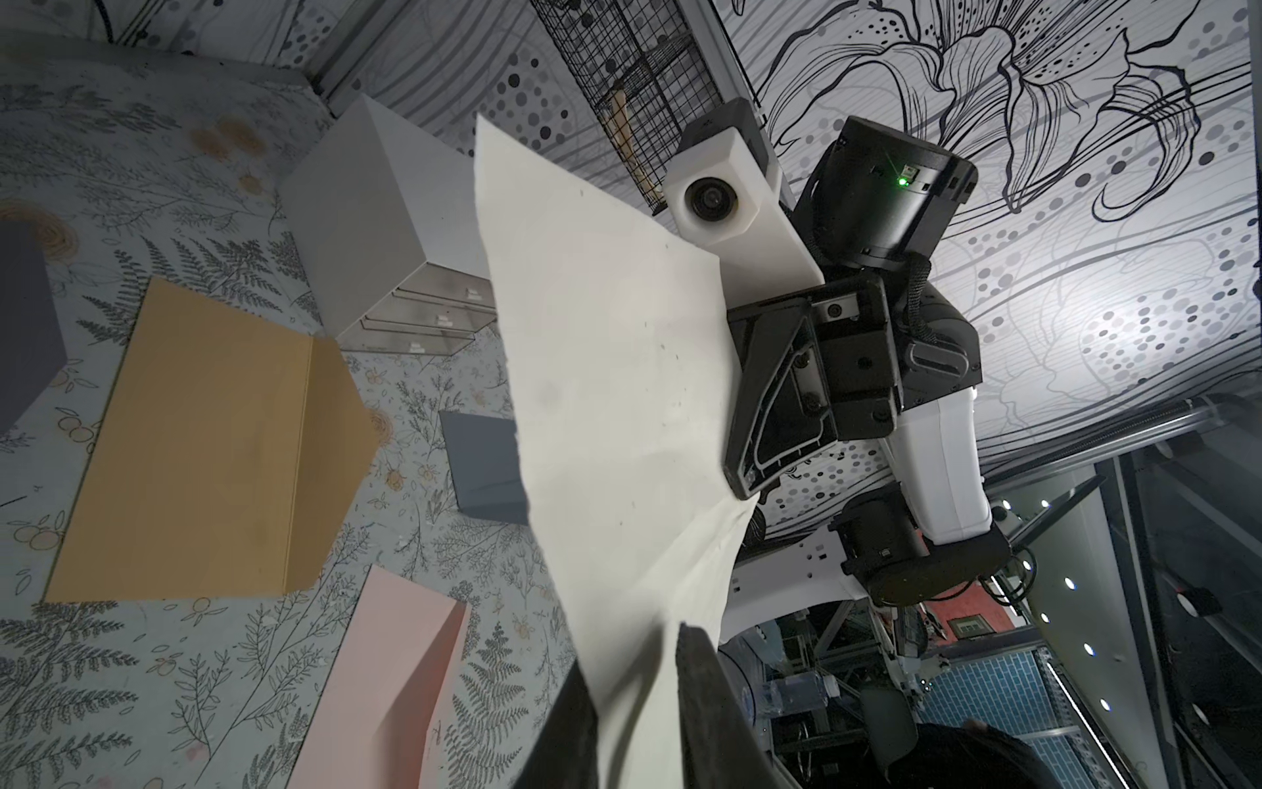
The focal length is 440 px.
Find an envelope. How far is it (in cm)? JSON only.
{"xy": [383, 711], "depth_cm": 34.8}
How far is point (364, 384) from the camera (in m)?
0.45
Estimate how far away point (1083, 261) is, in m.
0.60
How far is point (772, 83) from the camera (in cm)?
55.4
